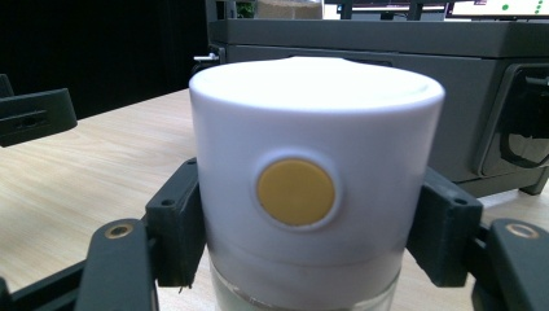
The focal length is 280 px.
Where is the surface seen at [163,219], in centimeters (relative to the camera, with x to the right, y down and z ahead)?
(-2.7, 1.6, 6.8)

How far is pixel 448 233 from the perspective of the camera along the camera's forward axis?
0.07 metres

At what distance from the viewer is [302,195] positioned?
0.182 ft

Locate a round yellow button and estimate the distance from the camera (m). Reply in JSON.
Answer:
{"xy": [295, 193], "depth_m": 0.056}

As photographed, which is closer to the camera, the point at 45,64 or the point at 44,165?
the point at 44,165

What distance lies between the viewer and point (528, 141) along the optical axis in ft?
0.68

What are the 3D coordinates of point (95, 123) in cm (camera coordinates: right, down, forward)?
(-28.9, -5.1, 45.3)

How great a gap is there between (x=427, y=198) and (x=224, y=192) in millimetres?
54

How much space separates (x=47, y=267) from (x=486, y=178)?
1.044ft

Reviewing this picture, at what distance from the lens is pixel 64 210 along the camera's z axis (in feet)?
0.79

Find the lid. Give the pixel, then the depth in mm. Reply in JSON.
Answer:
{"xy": [304, 130], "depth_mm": 51}

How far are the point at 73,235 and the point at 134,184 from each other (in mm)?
79

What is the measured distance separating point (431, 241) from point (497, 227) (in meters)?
0.02

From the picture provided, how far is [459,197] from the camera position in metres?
0.07

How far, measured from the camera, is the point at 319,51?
0.20 m

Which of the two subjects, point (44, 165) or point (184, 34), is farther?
point (184, 34)

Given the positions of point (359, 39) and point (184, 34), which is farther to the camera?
point (184, 34)

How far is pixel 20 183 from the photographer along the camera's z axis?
0.918 feet

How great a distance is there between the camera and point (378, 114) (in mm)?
51
